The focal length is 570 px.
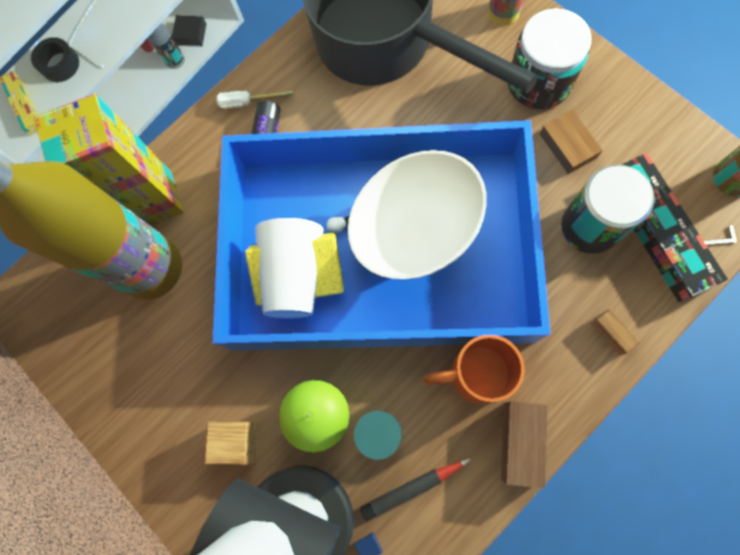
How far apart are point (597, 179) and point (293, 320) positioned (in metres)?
0.396

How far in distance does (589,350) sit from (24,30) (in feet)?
4.641

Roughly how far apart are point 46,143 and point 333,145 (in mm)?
322

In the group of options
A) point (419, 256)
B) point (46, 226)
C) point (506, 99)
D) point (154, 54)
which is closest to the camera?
point (46, 226)

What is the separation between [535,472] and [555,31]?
518 mm

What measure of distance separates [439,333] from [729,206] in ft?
1.376

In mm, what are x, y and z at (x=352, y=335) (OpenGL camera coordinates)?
(-20, -66, -648)

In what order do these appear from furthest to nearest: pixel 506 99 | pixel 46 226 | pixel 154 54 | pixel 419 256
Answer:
pixel 154 54 → pixel 506 99 → pixel 419 256 → pixel 46 226

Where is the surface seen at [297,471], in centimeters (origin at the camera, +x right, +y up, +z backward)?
(-8.3, -22.2, -65.5)

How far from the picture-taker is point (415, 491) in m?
0.658

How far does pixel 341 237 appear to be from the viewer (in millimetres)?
753

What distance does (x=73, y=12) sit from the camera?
1658mm

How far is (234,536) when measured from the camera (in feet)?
1.418

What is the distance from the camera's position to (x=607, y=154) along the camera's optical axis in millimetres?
759

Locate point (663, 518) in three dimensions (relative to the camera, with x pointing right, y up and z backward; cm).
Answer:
(76.3, -62.6, -149.2)

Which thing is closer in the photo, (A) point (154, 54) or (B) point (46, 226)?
(B) point (46, 226)

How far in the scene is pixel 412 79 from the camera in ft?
2.639

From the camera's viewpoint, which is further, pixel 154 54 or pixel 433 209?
pixel 154 54

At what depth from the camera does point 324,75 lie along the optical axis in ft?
2.675

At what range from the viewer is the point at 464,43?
69.0 cm

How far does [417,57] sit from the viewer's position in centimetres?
79.0

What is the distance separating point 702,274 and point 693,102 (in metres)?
1.350
